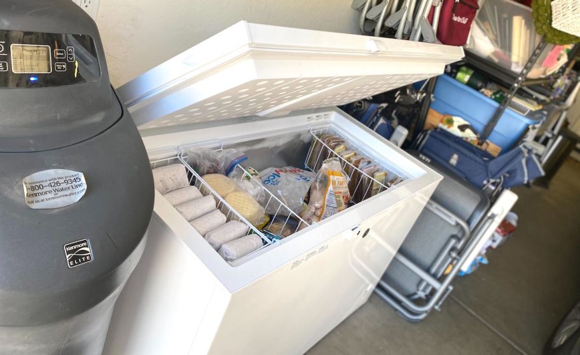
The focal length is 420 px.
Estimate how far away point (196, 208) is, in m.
1.102
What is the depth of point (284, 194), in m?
1.522
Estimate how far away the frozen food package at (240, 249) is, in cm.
101.4
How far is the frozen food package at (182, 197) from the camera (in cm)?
111.4
